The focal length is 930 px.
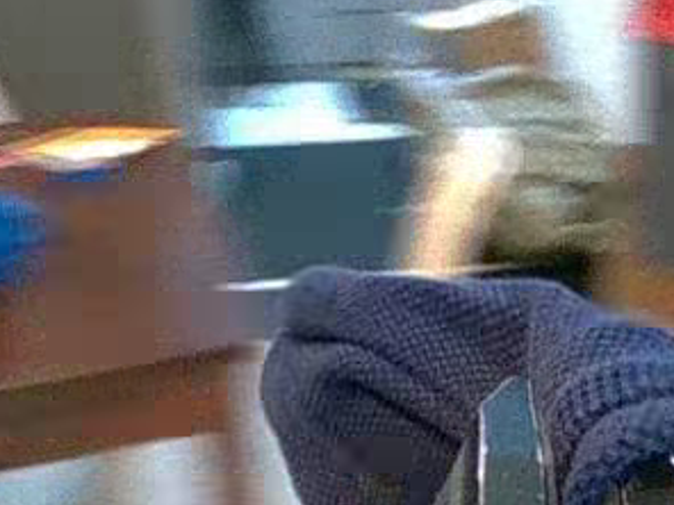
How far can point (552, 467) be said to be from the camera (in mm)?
81

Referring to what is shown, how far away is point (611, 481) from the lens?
7.7cm

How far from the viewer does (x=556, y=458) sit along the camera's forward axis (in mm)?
82

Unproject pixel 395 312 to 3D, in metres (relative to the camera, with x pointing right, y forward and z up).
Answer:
(0.008, 0.132, -0.009)

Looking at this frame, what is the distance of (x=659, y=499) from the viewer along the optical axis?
74mm

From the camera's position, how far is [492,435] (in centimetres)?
8.7

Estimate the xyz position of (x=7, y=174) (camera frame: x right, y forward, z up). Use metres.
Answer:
(-0.318, 0.977, 0.076)

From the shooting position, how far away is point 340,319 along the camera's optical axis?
5.35 inches

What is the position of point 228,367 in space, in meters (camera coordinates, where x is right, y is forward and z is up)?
(-0.069, 0.624, -0.075)

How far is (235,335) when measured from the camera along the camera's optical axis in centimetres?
64.3

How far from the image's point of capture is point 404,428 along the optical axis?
12.8 centimetres

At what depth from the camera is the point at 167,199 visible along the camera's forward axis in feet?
2.966
